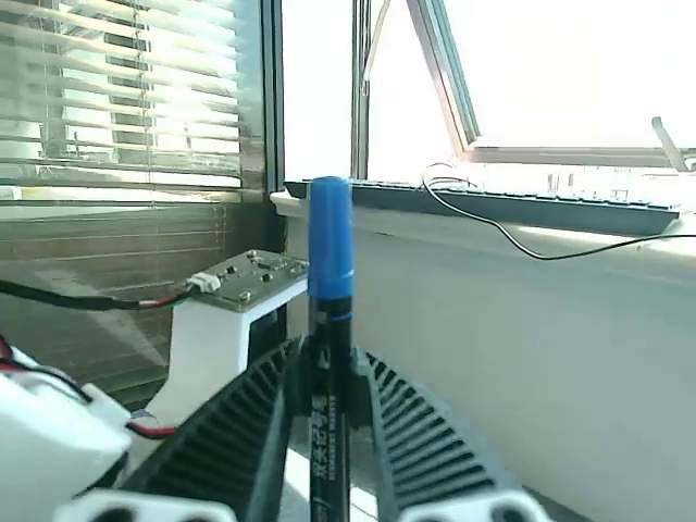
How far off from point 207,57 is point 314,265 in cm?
65.4

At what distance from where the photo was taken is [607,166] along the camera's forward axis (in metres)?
0.826

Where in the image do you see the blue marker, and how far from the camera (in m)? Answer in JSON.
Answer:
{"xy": [328, 238], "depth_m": 0.115}

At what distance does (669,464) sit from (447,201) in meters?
0.296

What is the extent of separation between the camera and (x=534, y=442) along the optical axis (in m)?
0.502

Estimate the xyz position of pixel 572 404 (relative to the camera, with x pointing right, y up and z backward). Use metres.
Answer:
(0.201, -0.135, -0.466)

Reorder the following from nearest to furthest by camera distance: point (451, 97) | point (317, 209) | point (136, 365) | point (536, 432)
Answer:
point (317, 209) → point (536, 432) → point (136, 365) → point (451, 97)

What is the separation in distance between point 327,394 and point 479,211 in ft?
1.225

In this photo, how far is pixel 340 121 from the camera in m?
0.828

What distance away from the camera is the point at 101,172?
23.92 inches

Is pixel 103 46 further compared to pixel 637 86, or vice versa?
pixel 637 86

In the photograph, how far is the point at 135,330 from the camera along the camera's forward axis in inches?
26.23

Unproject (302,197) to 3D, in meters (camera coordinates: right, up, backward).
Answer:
(-0.075, 0.083, -0.636)

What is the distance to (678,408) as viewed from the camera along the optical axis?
39.9cm

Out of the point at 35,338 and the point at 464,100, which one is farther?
the point at 464,100

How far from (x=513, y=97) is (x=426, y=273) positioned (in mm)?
514

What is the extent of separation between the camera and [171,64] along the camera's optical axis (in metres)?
0.642

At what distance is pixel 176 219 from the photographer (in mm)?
676
